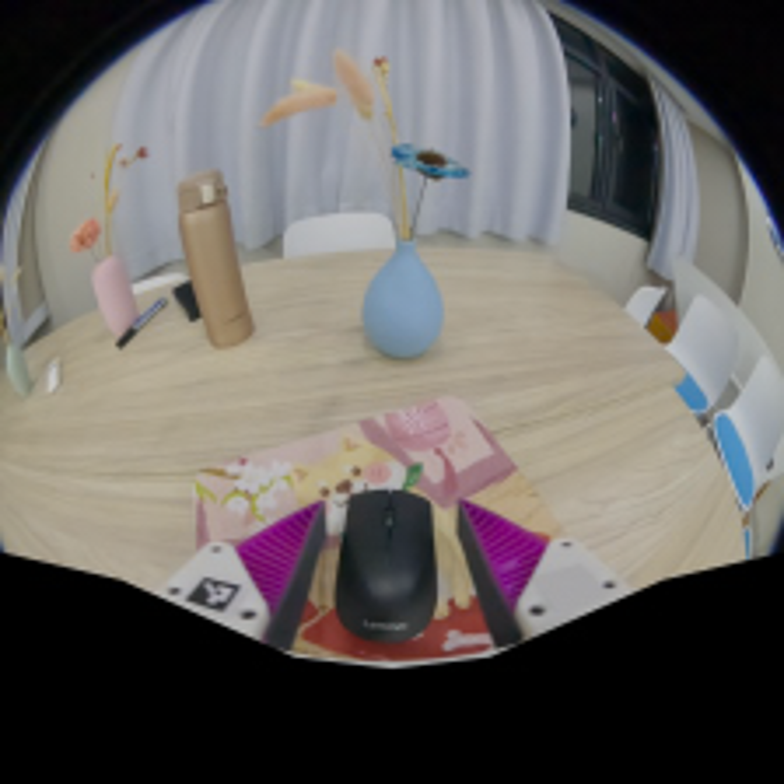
Prompt: Would the camera flash's light be weaker by the time it reached the mouse at [386, 575] than at the vase at [404, 306]?
Response: No.

Prompt: Suppose a lens blur is added that grows stronger with distance from the camera. Which of the mouse at [386, 575] or the vase at [404, 306] would be more blurred?
Response: The vase.

